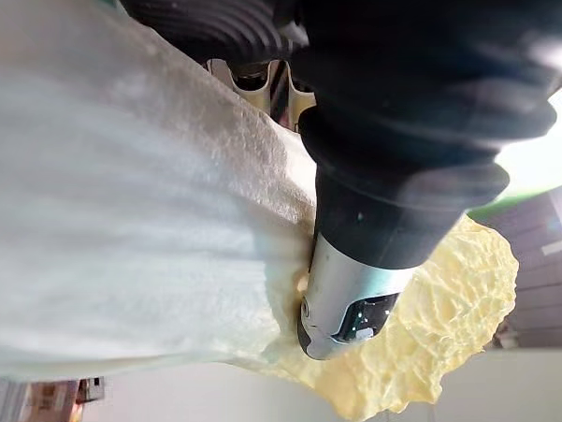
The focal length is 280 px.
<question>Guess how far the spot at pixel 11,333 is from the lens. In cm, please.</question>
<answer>6.8</answer>
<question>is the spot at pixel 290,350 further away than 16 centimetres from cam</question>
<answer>No.</answer>
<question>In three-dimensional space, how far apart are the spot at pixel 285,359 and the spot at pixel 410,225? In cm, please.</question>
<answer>6.6</answer>
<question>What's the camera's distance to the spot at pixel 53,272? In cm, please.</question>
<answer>6.9</answer>
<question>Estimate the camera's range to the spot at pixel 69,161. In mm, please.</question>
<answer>66</answer>
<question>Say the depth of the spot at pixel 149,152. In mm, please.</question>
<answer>73</answer>
